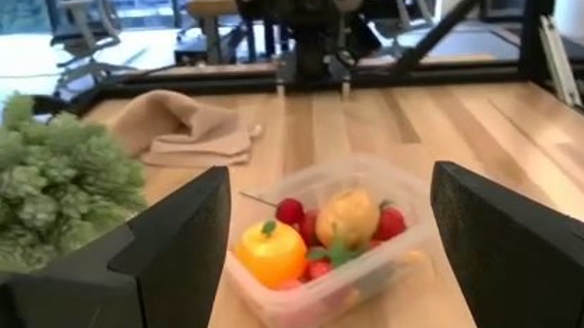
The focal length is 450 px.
How far the fingers are from the red strawberry at x=289, y=210 in centimeters? Tell me briefly.
The distance from the fingertips to the red strawberry at x=289, y=210 is 25.2cm.
